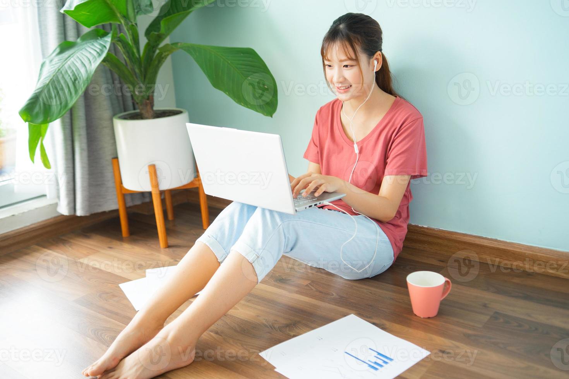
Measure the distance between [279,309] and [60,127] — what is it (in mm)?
1230

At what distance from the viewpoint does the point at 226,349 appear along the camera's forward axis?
4.58ft

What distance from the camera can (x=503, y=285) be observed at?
167 cm

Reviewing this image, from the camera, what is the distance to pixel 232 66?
2006 millimetres

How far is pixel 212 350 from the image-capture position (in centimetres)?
139

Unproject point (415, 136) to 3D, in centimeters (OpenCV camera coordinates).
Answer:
(40, -16, 162)

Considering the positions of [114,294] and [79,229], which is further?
[79,229]

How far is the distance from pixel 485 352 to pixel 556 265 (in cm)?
55

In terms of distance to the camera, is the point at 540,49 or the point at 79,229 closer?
the point at 540,49

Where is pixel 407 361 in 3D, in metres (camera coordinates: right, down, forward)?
(0.30, 0.42, 1.29)

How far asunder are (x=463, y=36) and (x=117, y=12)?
3.92ft

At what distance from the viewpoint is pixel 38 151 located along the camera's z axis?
2258 mm

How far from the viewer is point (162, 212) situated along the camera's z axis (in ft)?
6.95

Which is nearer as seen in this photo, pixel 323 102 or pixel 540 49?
pixel 540 49

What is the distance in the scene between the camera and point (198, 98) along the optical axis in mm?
2504

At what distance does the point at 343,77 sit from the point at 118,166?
43.3 inches

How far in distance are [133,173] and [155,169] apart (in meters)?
0.09

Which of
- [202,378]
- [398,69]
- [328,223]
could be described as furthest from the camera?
[398,69]

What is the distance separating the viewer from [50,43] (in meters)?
2.10

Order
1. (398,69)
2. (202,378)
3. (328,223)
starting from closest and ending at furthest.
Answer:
(202,378) < (328,223) < (398,69)

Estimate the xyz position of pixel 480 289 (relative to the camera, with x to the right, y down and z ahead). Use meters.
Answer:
(0.61, 0.31, 1.65)

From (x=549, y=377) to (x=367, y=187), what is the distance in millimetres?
730

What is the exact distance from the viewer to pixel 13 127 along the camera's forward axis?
2.23m
